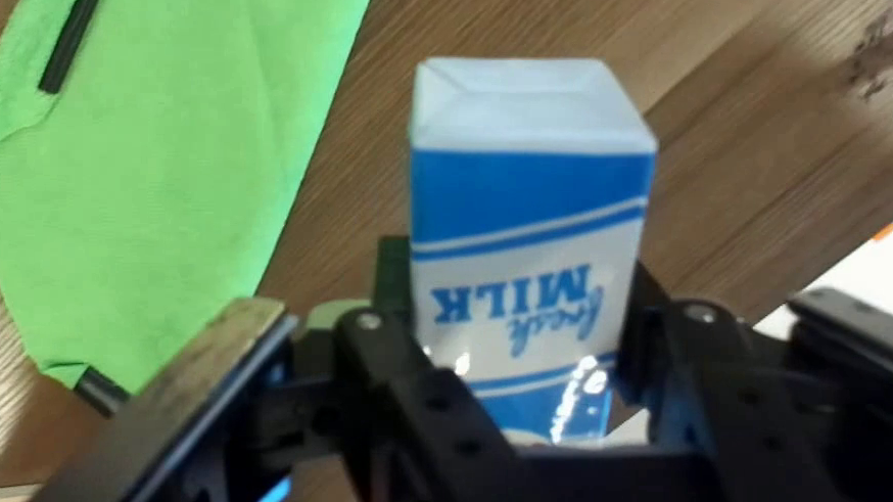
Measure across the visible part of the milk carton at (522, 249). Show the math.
Real size ≈ 3.9 cm
Edge pixels: (411, 249), (639, 251)
Size in the image = √((639 - 411)² + (251 - 249)²) = 228 px
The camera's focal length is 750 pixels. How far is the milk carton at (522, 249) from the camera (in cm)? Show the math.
Depth = focal length · real size / size in the image = 750 · 3.9 / 228 = 12.8 cm
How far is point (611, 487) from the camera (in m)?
0.089
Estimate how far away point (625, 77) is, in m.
0.359
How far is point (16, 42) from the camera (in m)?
0.311
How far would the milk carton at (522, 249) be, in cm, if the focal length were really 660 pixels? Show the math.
Depth = focal length · real size / size in the image = 660 · 3.9 / 228 = 11.3 cm
